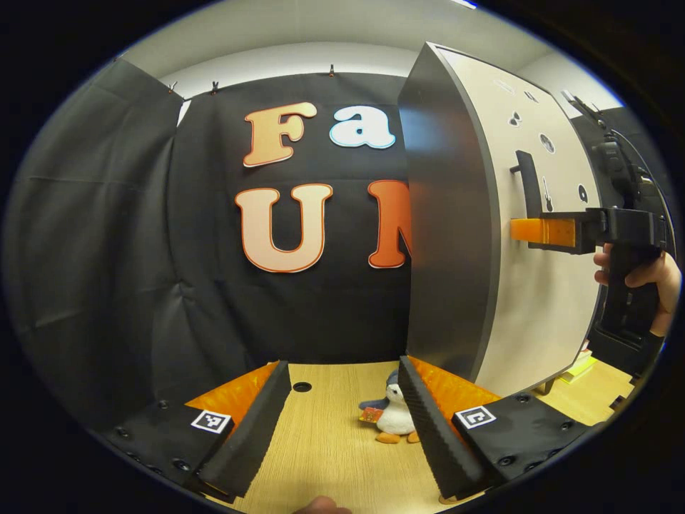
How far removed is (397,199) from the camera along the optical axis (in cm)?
69.7

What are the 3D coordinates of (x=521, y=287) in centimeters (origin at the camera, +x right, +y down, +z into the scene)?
(25.4, 4.7, 24.7)

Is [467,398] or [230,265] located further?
[230,265]

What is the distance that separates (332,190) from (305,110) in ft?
1.417

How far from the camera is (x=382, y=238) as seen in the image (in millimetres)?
704

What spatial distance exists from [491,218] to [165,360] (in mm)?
910

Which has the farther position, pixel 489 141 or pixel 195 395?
pixel 195 395

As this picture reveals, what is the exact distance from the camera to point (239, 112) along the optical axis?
687 millimetres

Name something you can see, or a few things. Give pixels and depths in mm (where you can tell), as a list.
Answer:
- wooden table [326, 450]
- tall cabinet [447, 235]: 378 mm
- handle [528, 182]
- small penguin toy [392, 421]: 338 mm

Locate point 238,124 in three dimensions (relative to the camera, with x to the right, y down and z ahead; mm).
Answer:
(-405, -594, 688)

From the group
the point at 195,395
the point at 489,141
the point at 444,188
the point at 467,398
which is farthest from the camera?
the point at 195,395

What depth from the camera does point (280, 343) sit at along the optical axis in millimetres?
746

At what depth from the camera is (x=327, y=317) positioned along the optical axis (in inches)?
28.81

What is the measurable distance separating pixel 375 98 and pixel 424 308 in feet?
3.019

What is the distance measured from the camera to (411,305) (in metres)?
0.580

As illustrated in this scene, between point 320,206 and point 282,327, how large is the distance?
1.580 feet

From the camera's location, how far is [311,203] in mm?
705

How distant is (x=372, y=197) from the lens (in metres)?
0.703
